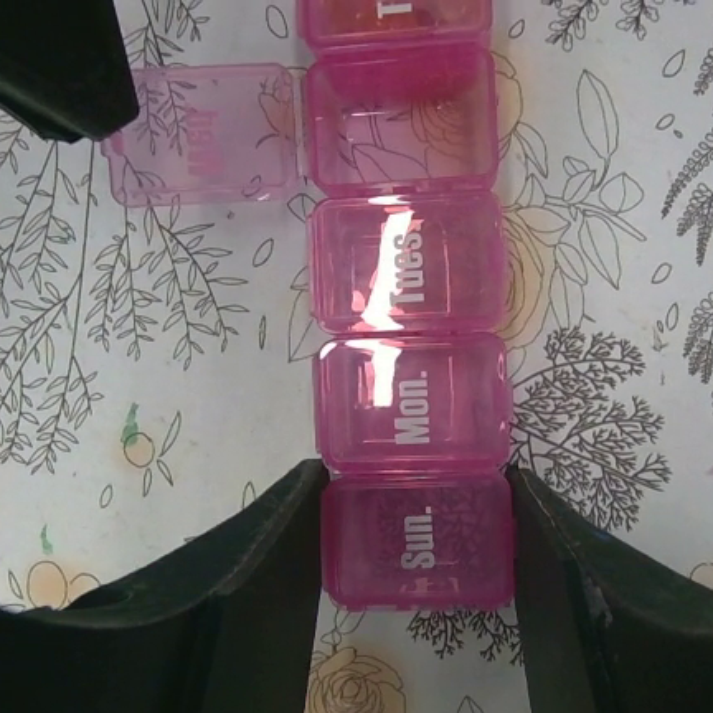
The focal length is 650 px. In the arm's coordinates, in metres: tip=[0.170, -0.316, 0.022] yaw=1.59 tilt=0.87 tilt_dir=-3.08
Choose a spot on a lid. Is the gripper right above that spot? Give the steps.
Lid: at (212, 139)
Spot straight below the gripper: (418, 480)
Gap right in the picture ≈ -0.050 m
Gap up in the picture ≈ 0.080 m
Picture right, in the arm's axes = (cos(yaw), sin(yaw)) = (cos(1.59), sin(1.59)) = (-0.019, 1.000)
Picture up, in the arm's axes = (-sin(yaw), cos(yaw)) = (-1.000, -0.019)
Move = gap right × picture right + gap up × picture up = -0.050 × (-0.019, 1.000) + 0.080 × (-1.000, -0.019) = (-0.079, -0.052) m
New position = tip + move = (0.170, -0.316) + (-0.079, -0.052) = (0.091, -0.368) m
Length of the move = √((-0.079)² + (-0.052)²) = 0.095 m
Lined up (within 0.02 m)? 0.095 ≥ 0.02, so no
